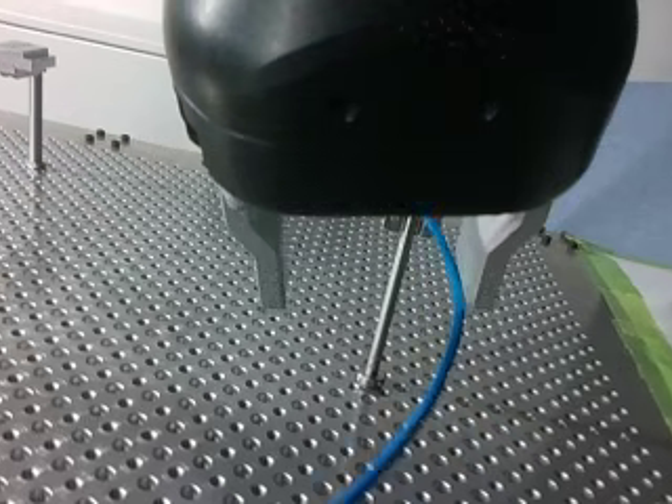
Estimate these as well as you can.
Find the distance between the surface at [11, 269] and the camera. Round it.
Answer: 44 cm.
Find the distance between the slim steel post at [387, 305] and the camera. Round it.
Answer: 38 cm.
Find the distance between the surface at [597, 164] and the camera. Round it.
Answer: 102 cm.
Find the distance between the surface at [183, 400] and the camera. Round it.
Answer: 35 cm.
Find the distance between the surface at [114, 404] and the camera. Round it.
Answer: 33 cm.
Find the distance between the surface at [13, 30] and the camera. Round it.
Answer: 118 cm.
